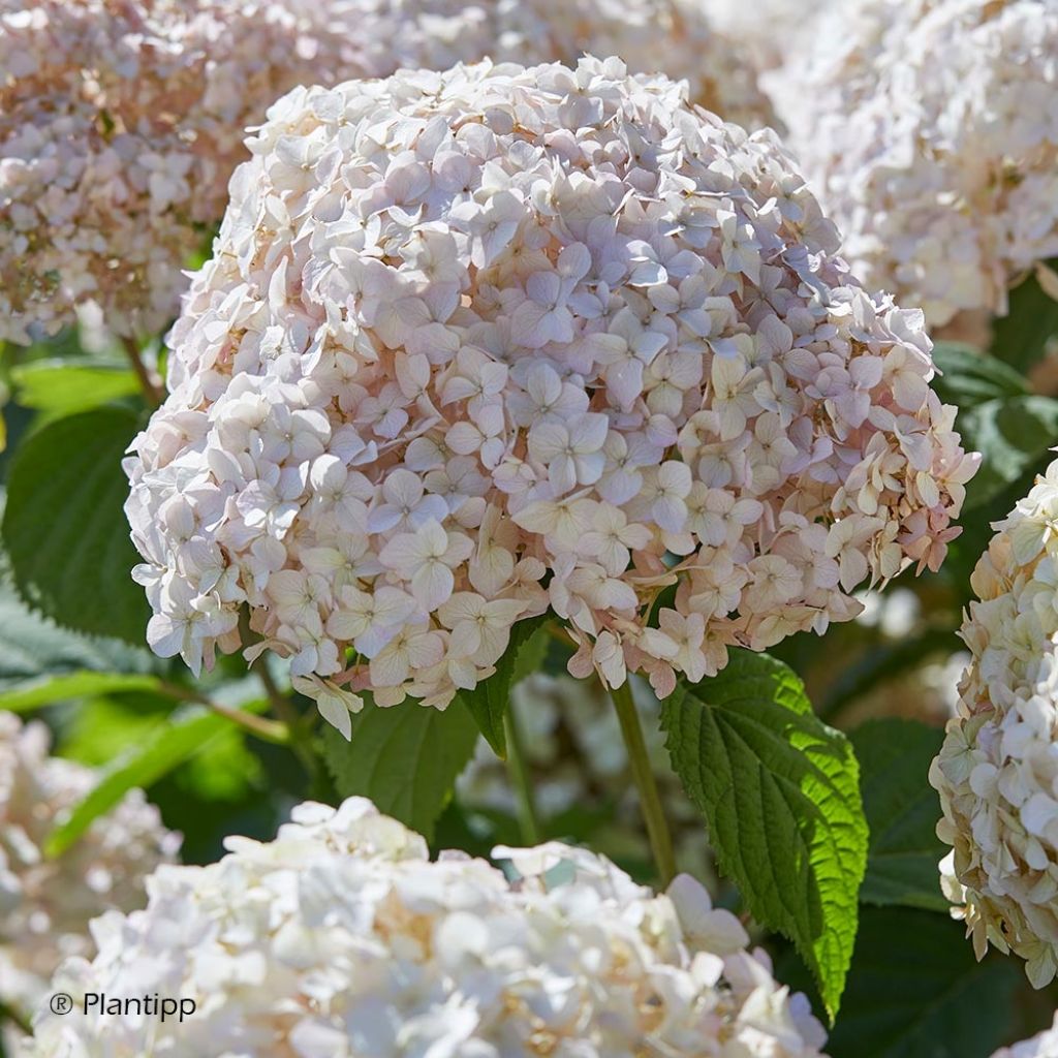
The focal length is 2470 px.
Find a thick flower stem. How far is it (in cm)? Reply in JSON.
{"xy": [646, 782], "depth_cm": 63.0}
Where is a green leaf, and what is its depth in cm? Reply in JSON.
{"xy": [776, 805], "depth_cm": 61.2}
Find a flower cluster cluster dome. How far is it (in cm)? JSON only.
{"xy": [525, 395], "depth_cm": 53.9}
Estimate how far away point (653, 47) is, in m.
0.808
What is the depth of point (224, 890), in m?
0.500
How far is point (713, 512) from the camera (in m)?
0.542
